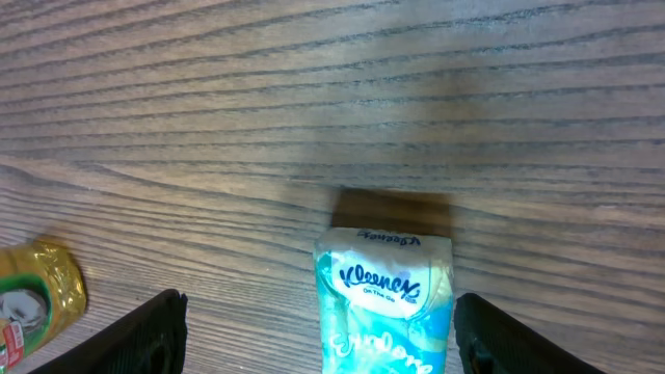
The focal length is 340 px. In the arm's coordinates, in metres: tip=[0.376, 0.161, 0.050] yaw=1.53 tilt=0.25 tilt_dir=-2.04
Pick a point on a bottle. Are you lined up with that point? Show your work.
Bottle: at (31, 296)
Where the gripper would land: (349, 251)
Error right in the picture ≈ -0.170 m
Error up in the picture ≈ -0.051 m
Picture right, in the arm's axes = (cos(yaw), sin(yaw)) = (cos(1.53), sin(1.53)) = (0.041, 0.999)
Picture up, in the arm's axes = (-sin(yaw), cos(yaw)) = (-0.999, 0.041)
Move = error right × picture right + error up × picture up = -0.170 × (0.041, 0.999) + (-0.051) × (-0.999, 0.041) = (0.044, -0.172) m
Target = tip + move = (0.376, 0.161) + (0.044, -0.172) = (0.420, -0.011) m
Length of the move = √(0.044² + (-0.172)²) = 0.178 m
Lined up (within 0.02 m)? 0.178 ≥ 0.02, so no
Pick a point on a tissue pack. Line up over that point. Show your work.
Tissue pack: at (387, 302)
Where the gripper would land: (349, 251)
Error right in the picture ≈ 0.016 m
Error up in the picture ≈ -0.016 m
Picture right, in the arm's axes = (cos(yaw), sin(yaw)) = (cos(1.53), sin(1.53)) = (0.041, 0.999)
Picture up, in the arm's axes = (-sin(yaw), cos(yaw)) = (-0.999, 0.041)
Move = error right × picture right + error up × picture up = 0.016 × (0.041, 0.999) + (-0.016) × (-0.999, 0.041) = (0.017, 0.015) m
Target = tip + move = (0.376, 0.161) + (0.017, 0.015) = (0.393, 0.176) m
Length of the move = √(0.017² + 0.015²) = 0.023 m
Lined up already (within 0.02 m)? 0.023 ≥ 0.02, so no
